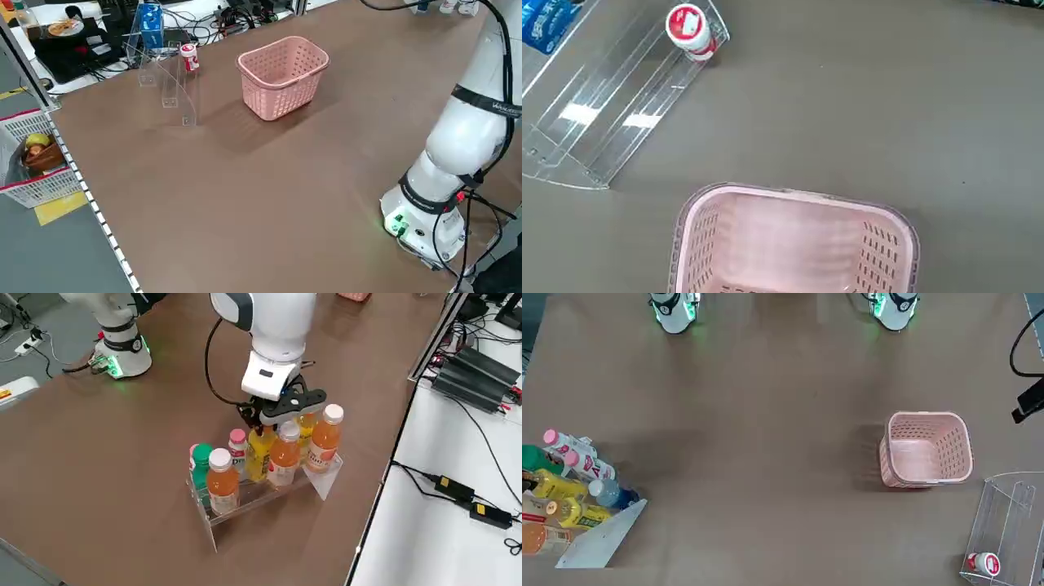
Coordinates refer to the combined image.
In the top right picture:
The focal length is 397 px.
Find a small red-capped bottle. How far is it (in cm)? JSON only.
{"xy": [688, 31], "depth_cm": 52.0}
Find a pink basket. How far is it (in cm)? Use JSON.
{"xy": [795, 268], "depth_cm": 65.7}
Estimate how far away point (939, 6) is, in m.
0.638
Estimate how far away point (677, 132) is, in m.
0.648
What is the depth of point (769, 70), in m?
0.642
